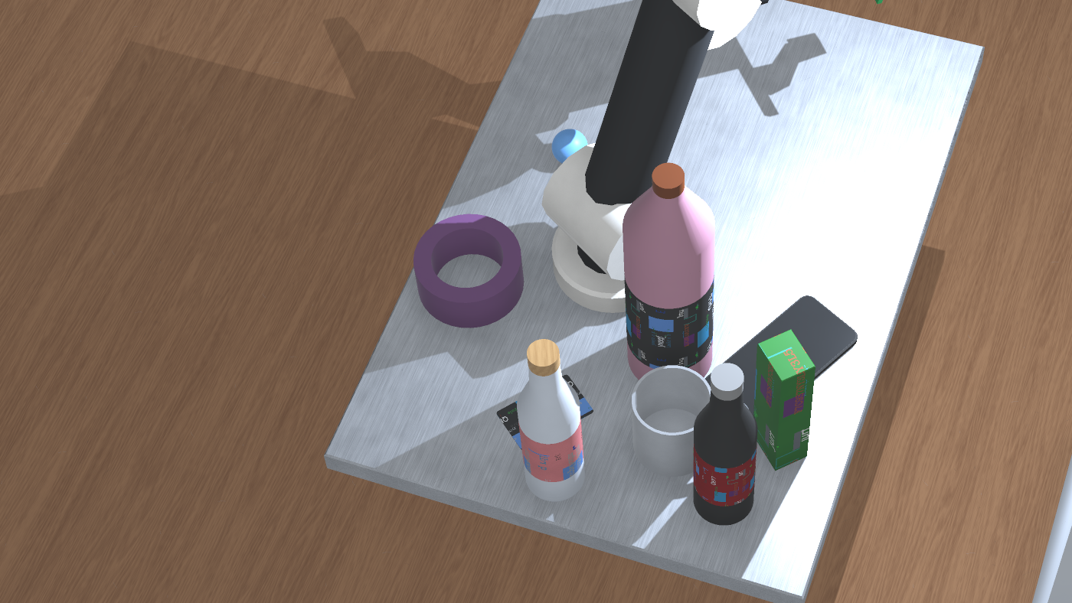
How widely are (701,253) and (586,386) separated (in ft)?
0.849

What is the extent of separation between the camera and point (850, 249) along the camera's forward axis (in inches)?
92.37

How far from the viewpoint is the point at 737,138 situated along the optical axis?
95.93 inches

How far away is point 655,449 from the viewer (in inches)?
85.37

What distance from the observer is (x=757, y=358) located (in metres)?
2.103

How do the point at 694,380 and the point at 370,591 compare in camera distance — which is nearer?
the point at 694,380

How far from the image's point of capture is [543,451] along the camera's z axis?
2116mm

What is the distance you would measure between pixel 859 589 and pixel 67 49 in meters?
1.576

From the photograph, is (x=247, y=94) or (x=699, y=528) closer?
(x=699, y=528)

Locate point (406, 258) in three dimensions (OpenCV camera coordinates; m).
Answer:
(-0.196, -0.066, 3.339)

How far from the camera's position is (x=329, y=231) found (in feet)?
11.073

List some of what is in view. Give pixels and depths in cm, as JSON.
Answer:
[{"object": "bottle", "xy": [724, 451], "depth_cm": 205.4}, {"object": "box", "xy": [783, 399], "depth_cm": 208.9}]

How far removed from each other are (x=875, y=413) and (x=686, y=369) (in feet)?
3.373

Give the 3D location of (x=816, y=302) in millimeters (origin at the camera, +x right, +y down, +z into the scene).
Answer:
(293, 1, 2301)

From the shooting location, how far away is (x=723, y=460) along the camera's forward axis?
2.064 meters

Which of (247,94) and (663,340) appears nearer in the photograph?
(663,340)

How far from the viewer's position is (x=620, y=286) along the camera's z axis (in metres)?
2.294

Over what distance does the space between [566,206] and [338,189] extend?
4.006 ft
